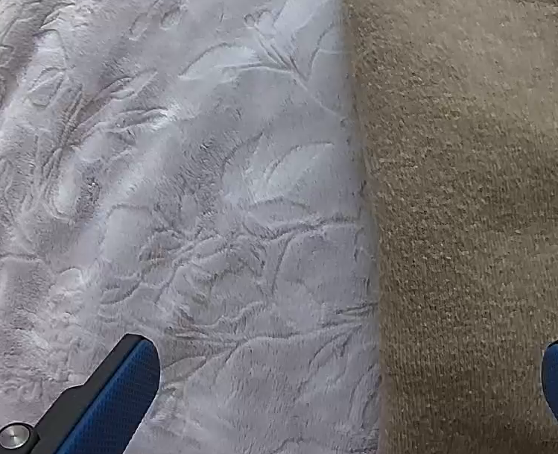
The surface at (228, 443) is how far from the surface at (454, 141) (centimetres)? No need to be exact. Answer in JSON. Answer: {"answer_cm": 18}
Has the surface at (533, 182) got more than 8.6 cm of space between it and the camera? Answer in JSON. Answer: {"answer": true}
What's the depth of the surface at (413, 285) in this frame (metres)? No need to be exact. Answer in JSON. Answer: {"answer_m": 0.17}
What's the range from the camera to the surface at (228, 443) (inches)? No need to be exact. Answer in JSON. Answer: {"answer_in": 9}
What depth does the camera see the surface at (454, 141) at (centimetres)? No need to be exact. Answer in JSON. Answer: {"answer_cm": 18}
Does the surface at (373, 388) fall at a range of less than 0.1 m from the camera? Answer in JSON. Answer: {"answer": false}
